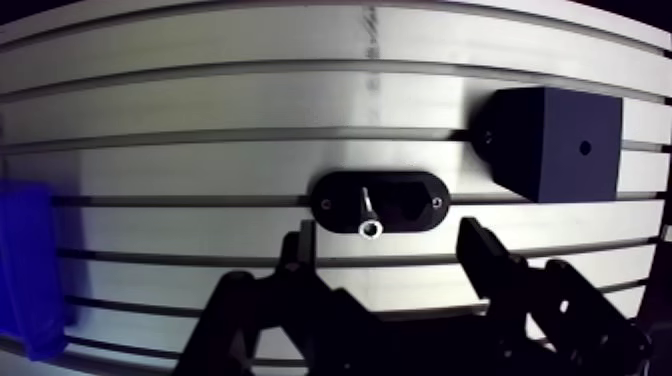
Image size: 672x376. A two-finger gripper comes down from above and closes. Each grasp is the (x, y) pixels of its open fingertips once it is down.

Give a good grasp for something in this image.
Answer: [[372, 255], [377, 165]]

